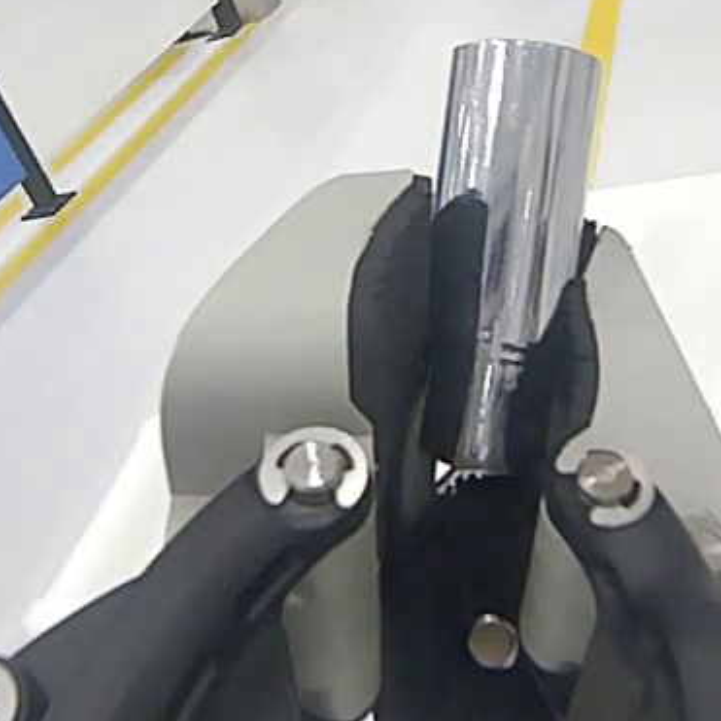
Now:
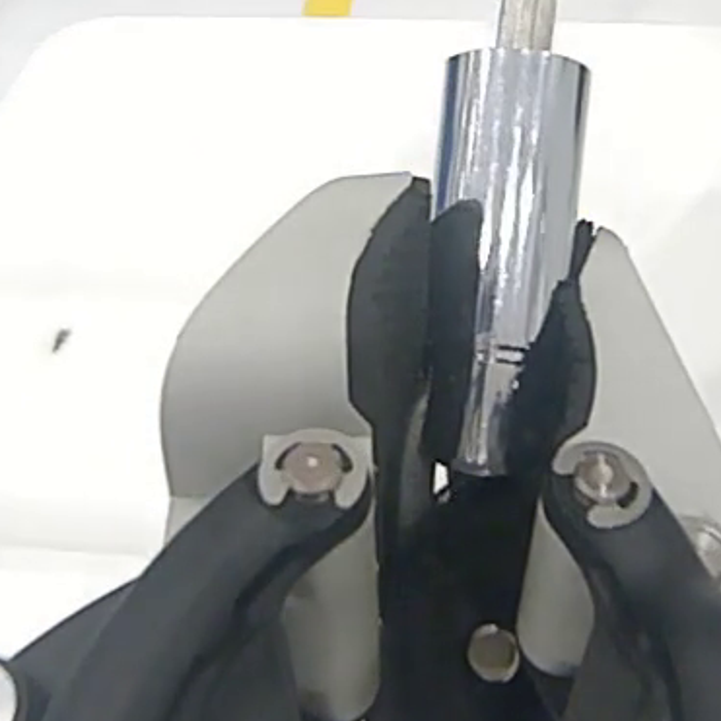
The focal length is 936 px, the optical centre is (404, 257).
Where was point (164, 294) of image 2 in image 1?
hidden
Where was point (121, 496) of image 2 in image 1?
hidden
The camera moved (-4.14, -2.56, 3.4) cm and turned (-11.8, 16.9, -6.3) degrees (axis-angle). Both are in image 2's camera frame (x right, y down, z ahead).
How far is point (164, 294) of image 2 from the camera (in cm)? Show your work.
Match in image 1: hidden, so can't triangulate
Estimated depth ~ 49.8 cm
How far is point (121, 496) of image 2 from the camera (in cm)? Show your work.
Match in image 1: hidden, so can't triangulate
Estimated depth ~ 38.6 cm
